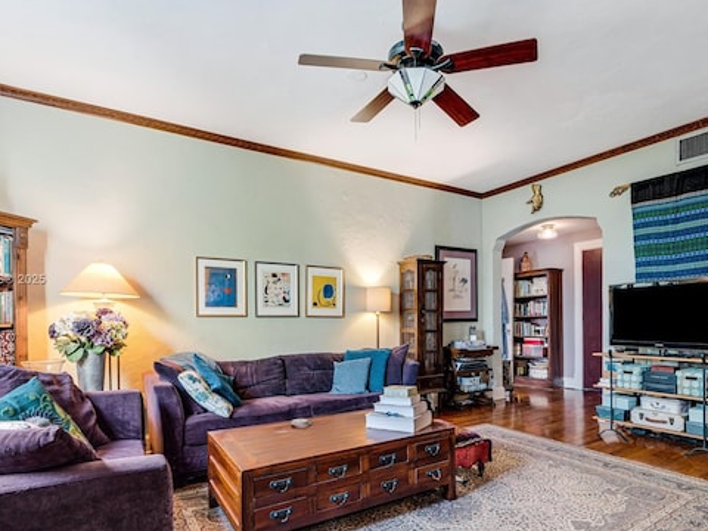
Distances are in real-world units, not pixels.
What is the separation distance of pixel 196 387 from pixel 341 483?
136 centimetres

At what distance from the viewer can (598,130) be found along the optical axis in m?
4.26

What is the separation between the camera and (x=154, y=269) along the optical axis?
12.1 feet

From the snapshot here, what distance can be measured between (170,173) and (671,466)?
4664mm

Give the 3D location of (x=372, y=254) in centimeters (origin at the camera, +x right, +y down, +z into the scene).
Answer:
(20, -12, 512)

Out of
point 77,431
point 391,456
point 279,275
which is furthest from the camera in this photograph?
point 279,275

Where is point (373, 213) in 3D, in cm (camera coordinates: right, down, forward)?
(22, -61, 517)

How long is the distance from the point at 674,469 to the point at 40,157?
17.4 ft

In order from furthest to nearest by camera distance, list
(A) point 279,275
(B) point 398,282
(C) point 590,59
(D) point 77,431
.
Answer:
(B) point 398,282, (A) point 279,275, (C) point 590,59, (D) point 77,431

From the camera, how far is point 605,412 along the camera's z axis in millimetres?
4256

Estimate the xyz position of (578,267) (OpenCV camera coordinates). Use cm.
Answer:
(354, 5, 703)

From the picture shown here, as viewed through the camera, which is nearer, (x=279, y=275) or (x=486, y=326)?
(x=279, y=275)

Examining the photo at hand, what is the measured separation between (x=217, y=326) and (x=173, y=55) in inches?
90.1

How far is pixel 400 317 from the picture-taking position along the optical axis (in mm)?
5293

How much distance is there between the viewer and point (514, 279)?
7.80 metres

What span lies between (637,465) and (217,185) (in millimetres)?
4152

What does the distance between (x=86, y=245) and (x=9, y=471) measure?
2.74 meters

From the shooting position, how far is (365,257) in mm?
5054

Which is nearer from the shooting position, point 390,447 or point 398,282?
point 390,447

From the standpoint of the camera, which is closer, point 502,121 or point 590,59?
point 590,59

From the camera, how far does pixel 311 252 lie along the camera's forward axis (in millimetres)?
4644

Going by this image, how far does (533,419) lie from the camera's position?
465 centimetres

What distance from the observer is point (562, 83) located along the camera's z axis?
11.0 feet
